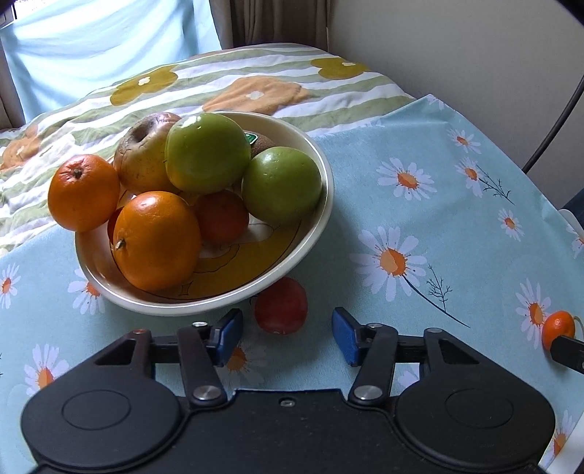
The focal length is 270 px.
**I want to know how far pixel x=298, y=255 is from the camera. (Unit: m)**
0.151

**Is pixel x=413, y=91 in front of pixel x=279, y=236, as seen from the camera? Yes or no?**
No

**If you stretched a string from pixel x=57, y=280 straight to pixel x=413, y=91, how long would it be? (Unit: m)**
1.134

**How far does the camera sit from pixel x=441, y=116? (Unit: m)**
0.319

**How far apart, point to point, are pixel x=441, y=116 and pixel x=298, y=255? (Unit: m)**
0.344

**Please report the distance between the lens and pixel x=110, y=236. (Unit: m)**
0.171

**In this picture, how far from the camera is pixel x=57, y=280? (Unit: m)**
0.176

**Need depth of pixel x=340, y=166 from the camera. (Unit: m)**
0.245

